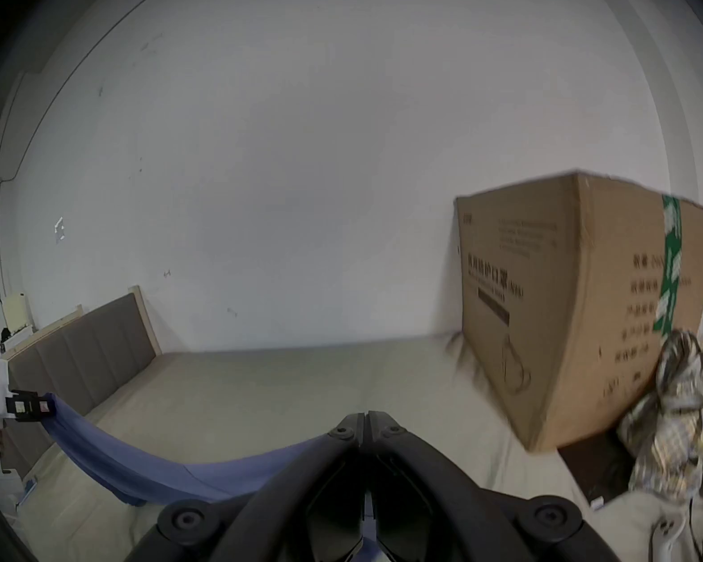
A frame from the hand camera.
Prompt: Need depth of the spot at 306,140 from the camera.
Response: Roughly 803 millimeters from the viewpoint.

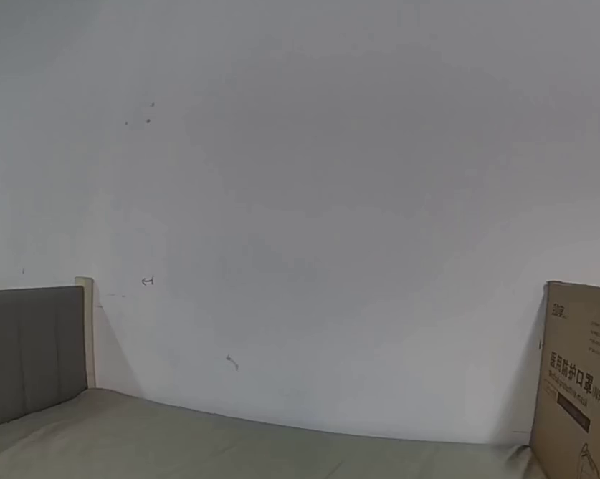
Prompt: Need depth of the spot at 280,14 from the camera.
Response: Roughly 1302 millimeters from the viewpoint.

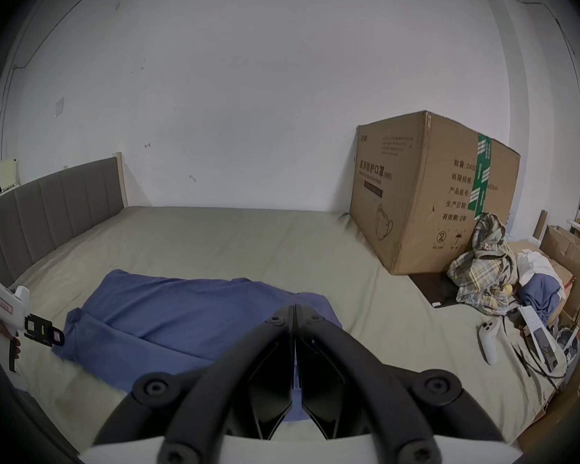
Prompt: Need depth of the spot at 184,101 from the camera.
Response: Roughly 859 millimeters from the viewpoint.

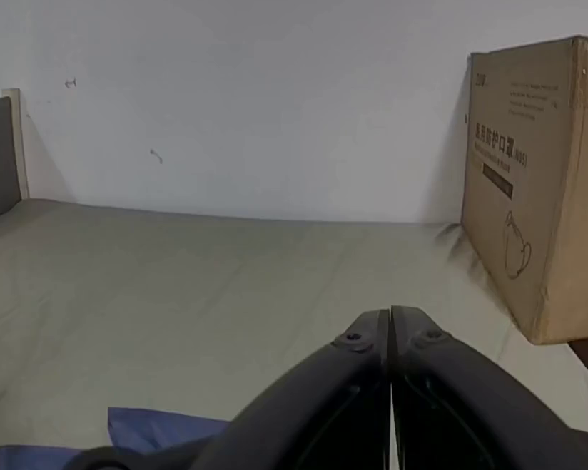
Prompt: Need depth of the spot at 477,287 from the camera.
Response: Roughly 784 millimeters from the viewpoint.

